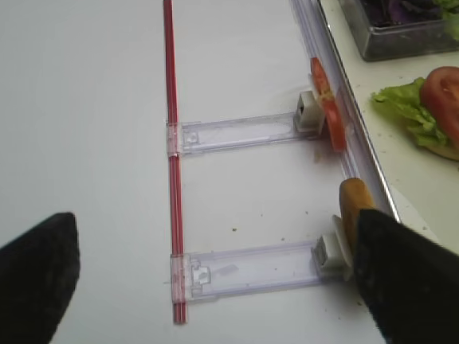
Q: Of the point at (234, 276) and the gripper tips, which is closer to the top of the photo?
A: The gripper tips
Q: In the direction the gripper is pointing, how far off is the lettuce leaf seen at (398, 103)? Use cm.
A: 26.2 centimetres
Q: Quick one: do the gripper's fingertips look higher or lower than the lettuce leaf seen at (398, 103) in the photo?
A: Lower
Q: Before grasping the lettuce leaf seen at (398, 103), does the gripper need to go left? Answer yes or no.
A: No
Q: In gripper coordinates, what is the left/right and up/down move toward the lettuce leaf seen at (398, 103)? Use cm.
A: Right: 17.8 centimetres; down: 2.8 centimetres
